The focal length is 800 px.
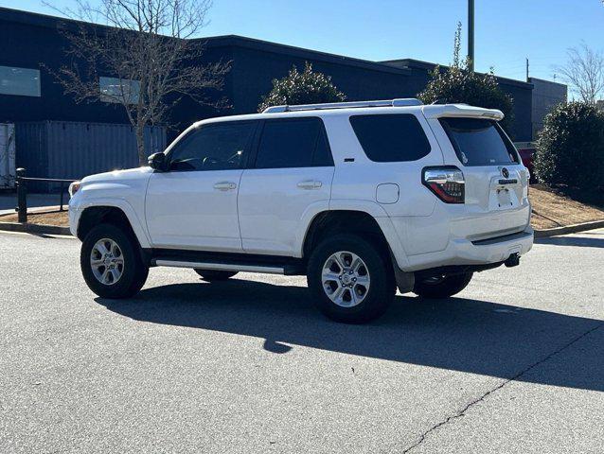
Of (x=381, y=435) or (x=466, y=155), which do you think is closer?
(x=381, y=435)

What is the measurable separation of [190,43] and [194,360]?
86.3 feet

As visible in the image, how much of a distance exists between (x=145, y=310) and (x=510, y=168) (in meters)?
3.93

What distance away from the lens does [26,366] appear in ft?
19.8

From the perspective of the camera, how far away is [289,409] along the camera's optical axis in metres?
5.04

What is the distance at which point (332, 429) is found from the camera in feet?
15.2

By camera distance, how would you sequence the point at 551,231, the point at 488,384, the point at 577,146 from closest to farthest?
1. the point at 488,384
2. the point at 551,231
3. the point at 577,146

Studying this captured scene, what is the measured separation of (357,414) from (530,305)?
4111mm

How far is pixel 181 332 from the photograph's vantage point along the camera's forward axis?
7.20 m

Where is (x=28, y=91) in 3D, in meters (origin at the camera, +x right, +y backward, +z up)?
(-10.07, -29.48, 5.01)

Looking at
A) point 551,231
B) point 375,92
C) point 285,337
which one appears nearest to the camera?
point 285,337

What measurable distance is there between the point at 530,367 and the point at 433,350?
2.73 feet

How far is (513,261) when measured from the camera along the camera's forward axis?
7465mm

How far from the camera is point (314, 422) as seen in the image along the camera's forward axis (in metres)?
4.79

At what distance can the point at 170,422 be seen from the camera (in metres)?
4.79

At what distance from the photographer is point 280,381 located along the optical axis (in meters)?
5.63

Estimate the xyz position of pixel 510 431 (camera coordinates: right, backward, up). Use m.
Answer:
(1.20, -4.59, -1.18)

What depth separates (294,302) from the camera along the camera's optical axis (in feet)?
28.5

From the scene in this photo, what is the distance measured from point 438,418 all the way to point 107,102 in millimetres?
28804

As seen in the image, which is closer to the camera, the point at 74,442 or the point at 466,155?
the point at 74,442

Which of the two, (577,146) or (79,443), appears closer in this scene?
(79,443)

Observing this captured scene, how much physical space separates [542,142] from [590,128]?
146 centimetres

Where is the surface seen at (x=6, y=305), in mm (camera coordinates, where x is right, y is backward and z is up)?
(-3127, -8453, -825)
